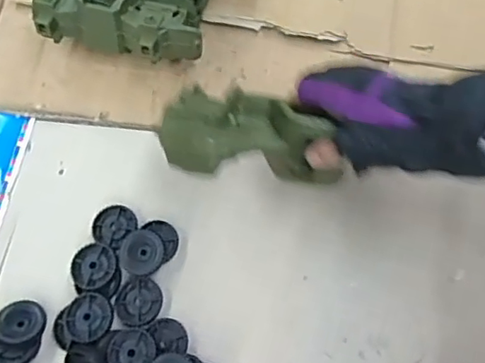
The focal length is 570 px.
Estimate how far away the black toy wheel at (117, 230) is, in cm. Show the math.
Edges: (128, 208), (96, 242)
Real size ≈ 4.8 cm
Apparent size = √((128 - 96)² + (242 - 208)²) = 47 px
Distance from the camera = focal length × real size / apparent size = 570 × 4.8 / 47 = 58.2 cm
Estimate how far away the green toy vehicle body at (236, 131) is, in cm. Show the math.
Edges: (160, 123), (331, 137)
Real size ≈ 15.7 cm
Apparent size = √((331 - 160)² + (137 - 123)²) = 172 px
Distance from the camera = focal length × real size / apparent size = 570 × 15.7 / 172 = 52.0 cm
